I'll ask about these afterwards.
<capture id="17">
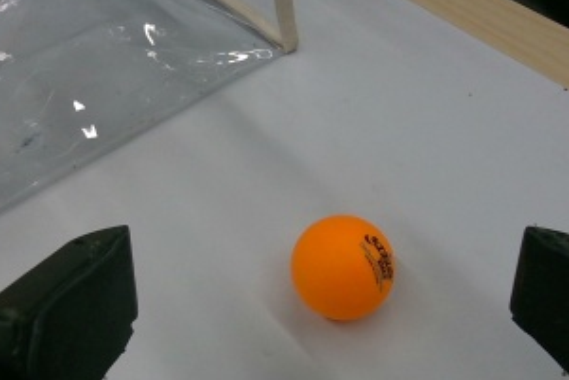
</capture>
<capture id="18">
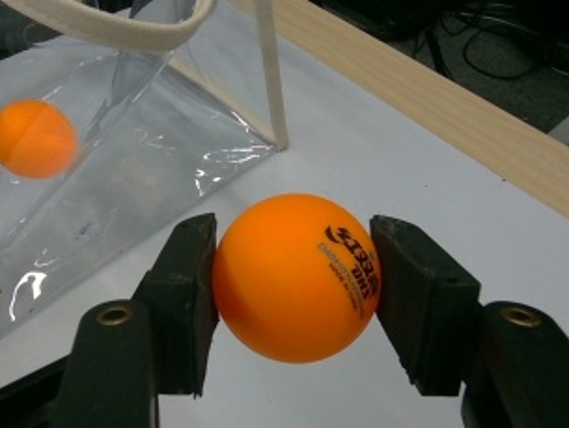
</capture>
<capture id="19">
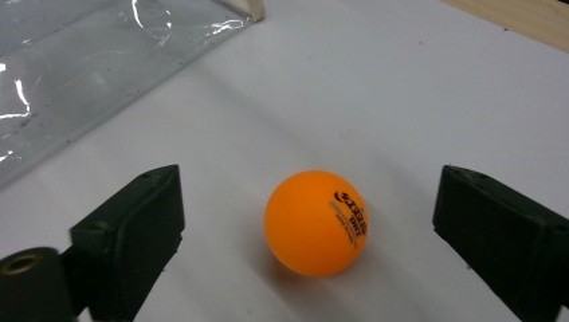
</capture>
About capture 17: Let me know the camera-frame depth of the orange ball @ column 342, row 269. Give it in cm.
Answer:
Around 14.2cm.
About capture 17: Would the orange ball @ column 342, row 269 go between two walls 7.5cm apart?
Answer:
Yep
